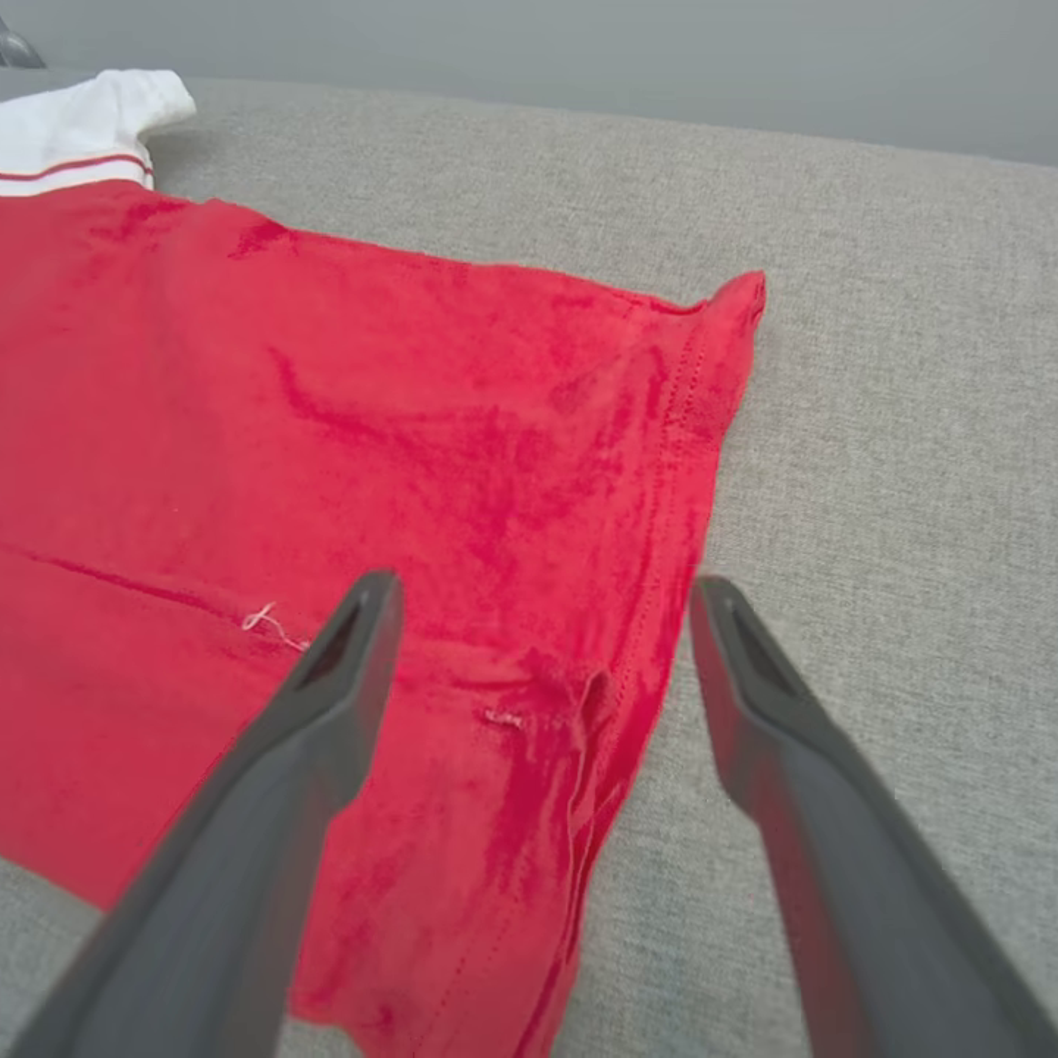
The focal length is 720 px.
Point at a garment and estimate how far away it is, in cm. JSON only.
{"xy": [25, 435], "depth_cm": 25.7}
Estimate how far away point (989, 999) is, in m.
0.055
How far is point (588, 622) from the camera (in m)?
0.201
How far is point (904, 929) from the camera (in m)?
0.062
